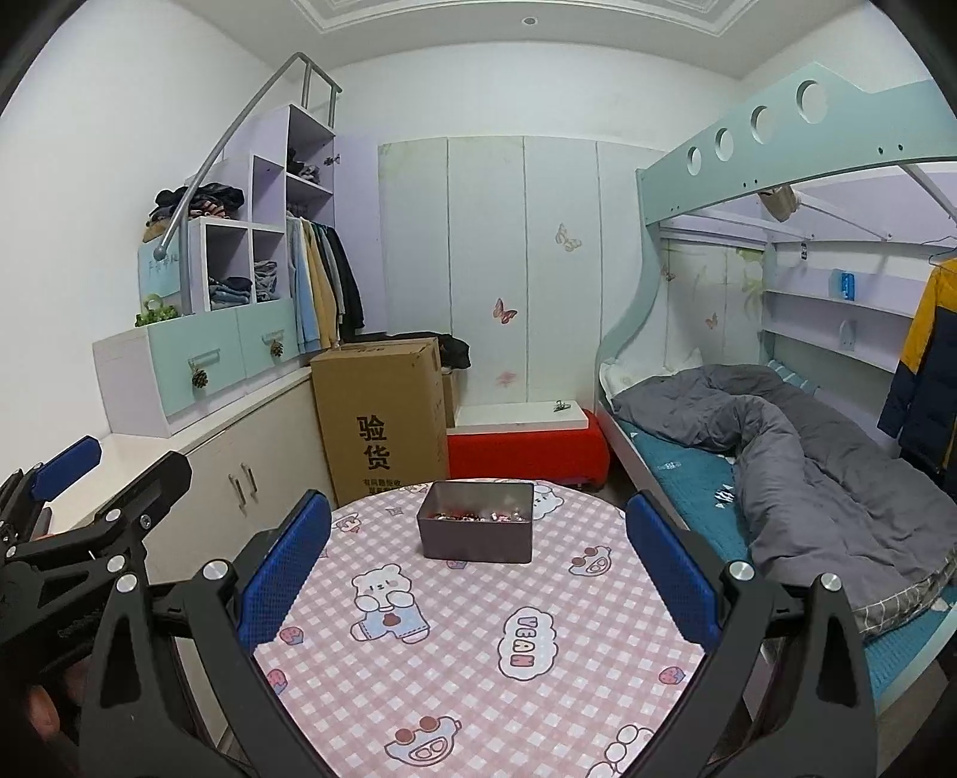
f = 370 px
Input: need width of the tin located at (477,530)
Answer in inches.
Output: 5.5
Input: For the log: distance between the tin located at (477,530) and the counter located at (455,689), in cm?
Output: 19.6
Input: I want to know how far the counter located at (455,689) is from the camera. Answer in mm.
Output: 255
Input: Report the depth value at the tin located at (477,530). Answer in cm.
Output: 41.9
